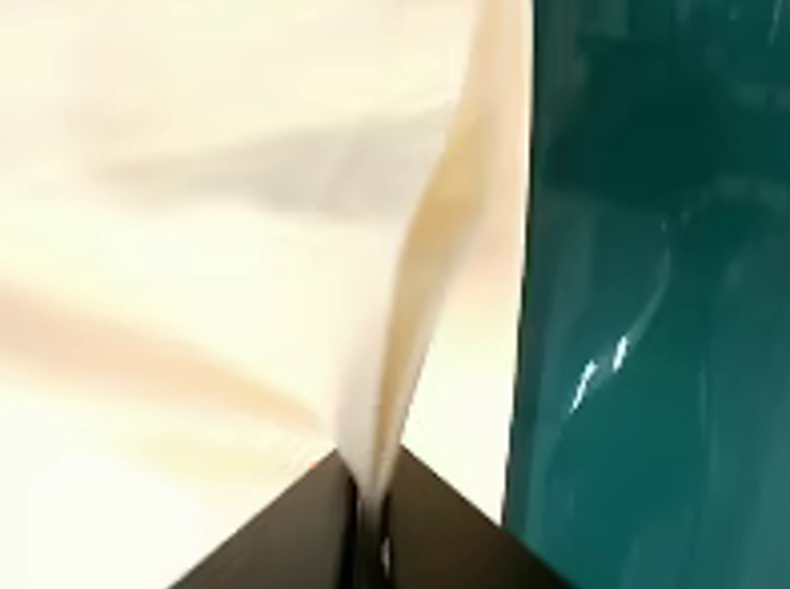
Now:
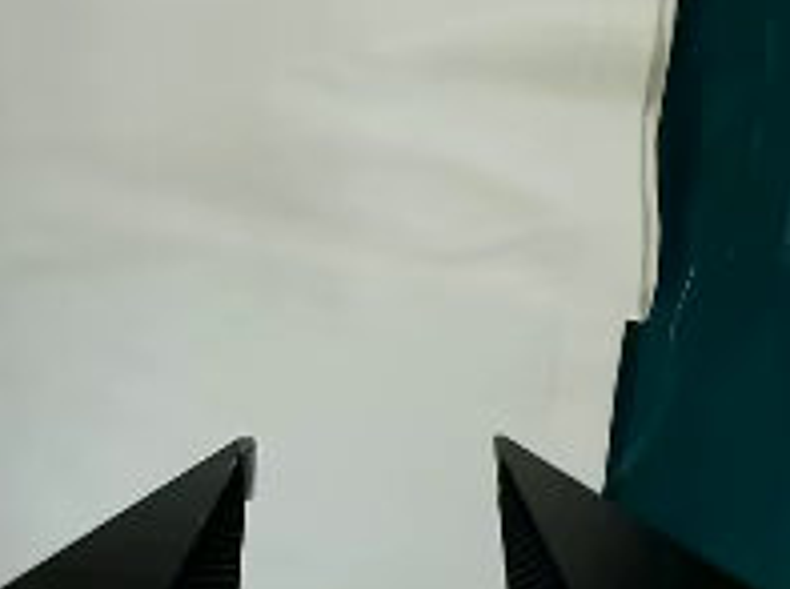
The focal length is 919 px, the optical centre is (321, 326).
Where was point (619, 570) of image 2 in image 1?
on the gripper
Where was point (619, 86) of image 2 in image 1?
[493, 225]
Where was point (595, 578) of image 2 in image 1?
on the gripper
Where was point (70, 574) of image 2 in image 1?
on the gripper
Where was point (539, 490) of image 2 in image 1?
on the gripper
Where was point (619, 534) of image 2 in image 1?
on the gripper
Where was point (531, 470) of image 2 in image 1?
on the gripper
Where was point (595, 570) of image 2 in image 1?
on the gripper
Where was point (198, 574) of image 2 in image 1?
on the gripper
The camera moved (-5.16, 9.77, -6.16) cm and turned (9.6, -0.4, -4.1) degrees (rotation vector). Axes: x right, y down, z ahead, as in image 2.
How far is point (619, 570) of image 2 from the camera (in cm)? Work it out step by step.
Same point in image 1: it moves with the camera, so can't triangulate
Depth ≈ 11.2 cm
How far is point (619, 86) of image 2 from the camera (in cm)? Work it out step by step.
Same point in image 1: (493, 225)
Lens distortion: small
Without the rotation = (493, 225) rotated by (-9.6, 0.4, 4.1) degrees = (500, 392)
Shift in y = 392 - 86 = 306 px
Pixels from centre = 392 - 326 = 66 px
Depth = (focal length × move down - pixels from centre × move ahead) / shift = (919 × 9.77 - 66 × (-6.16)) / 306 = (8978.63 - (-406.56)) / 306 = 9385.19 / 306 = 30.7 cm
